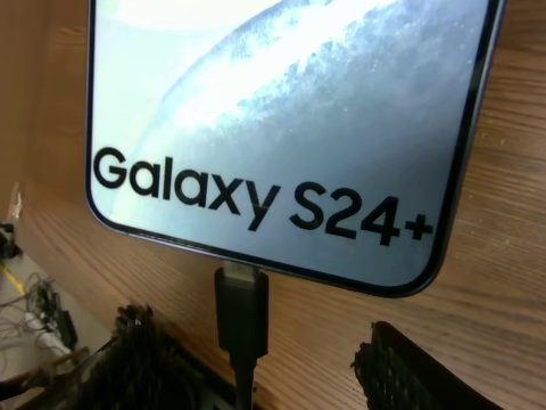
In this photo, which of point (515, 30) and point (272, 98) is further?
point (515, 30)

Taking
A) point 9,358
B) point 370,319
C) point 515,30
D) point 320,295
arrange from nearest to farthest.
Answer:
point 515,30 < point 370,319 < point 320,295 < point 9,358

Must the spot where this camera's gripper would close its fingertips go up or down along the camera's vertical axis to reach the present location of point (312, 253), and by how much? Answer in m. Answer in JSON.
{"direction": "up", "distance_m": 0.026}

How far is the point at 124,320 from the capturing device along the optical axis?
1.575 ft

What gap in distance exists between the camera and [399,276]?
63mm

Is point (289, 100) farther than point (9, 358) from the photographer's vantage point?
No

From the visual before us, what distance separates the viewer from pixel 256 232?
7.0 cm

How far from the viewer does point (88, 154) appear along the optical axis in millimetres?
80

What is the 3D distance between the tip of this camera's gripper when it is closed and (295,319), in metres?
0.267

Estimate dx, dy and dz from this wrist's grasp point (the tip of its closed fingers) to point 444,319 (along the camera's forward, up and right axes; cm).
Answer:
(18.0, -5.1, 12.9)

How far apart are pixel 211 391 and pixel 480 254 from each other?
0.288 meters

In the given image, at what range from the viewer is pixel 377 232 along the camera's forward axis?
0.063m

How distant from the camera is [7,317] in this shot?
2706mm

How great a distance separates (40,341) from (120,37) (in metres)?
2.905

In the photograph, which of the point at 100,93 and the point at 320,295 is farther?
the point at 320,295

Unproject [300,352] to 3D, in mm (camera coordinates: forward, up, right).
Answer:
(346, -138, 26)

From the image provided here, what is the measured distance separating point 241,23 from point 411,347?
0.072 metres

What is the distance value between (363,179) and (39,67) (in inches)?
31.87

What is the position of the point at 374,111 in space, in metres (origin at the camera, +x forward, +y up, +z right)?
(0.060, 0.015, 0.017)

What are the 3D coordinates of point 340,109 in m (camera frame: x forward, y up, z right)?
(0.062, 0.016, 0.011)

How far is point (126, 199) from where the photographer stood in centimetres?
7.8

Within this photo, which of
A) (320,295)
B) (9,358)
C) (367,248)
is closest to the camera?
(367,248)

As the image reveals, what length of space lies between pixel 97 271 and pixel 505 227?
0.529m

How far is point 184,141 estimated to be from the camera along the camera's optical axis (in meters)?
0.072

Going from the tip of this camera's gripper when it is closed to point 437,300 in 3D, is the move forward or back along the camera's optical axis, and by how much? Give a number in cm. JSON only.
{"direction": "forward", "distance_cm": 18.4}

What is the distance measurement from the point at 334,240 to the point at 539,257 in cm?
24.4

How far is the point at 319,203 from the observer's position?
6.5 cm
